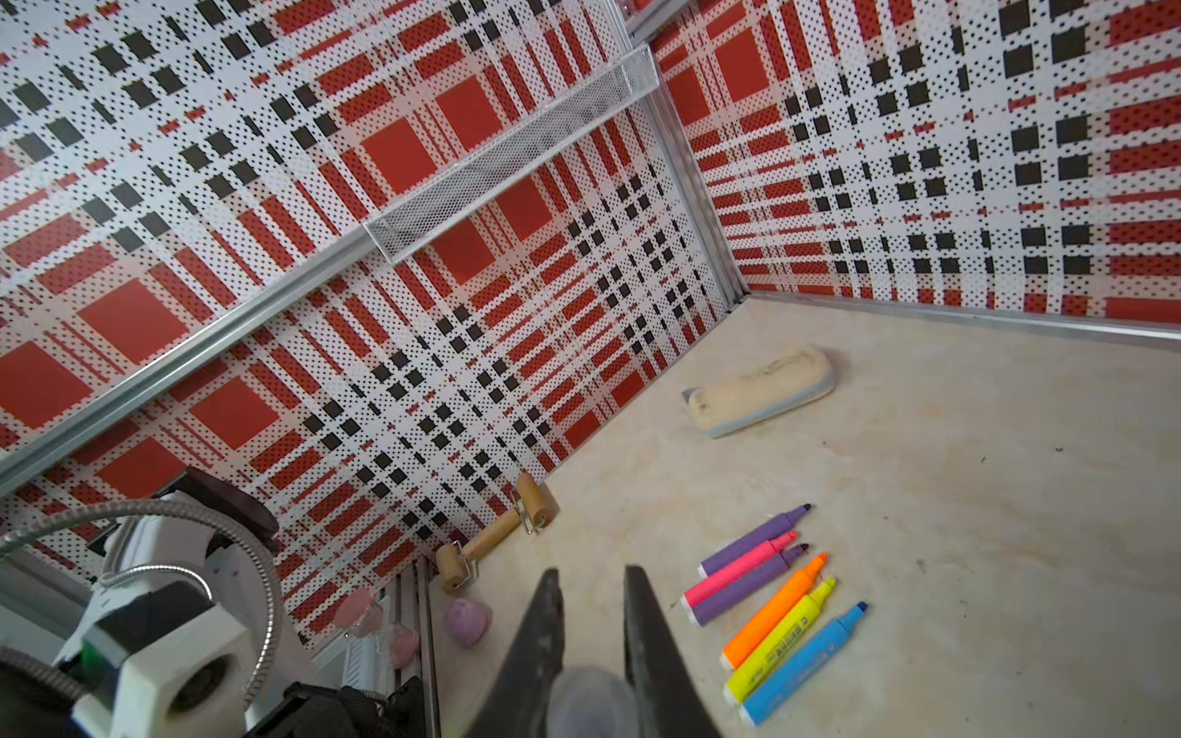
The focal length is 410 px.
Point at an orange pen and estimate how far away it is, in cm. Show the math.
Pixel: (797, 588)
Edges: (723, 666), (827, 554)
Size in the image = sqrt((827 - 723)^2 + (666 - 554)^2) = 153 px
Actual size: about 12.5 cm
Distance from the camera = focal length * actual size / size in the image = 410 * 12.5 / 153 = 33.5 cm
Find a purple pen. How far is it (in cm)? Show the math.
Pixel: (781, 524)
Edges: (698, 570), (810, 507)
Size in the image = sqrt((810 - 698)^2 + (570 - 507)^2) = 129 px
Actual size: about 12.3 cm
Distance from the camera = focal length * actual size / size in the image = 410 * 12.3 / 129 = 39.1 cm
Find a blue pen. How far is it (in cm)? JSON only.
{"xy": [814, 654], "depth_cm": 30.8}
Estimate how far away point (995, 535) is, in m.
0.315
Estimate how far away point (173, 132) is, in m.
0.468
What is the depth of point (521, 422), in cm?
72.0
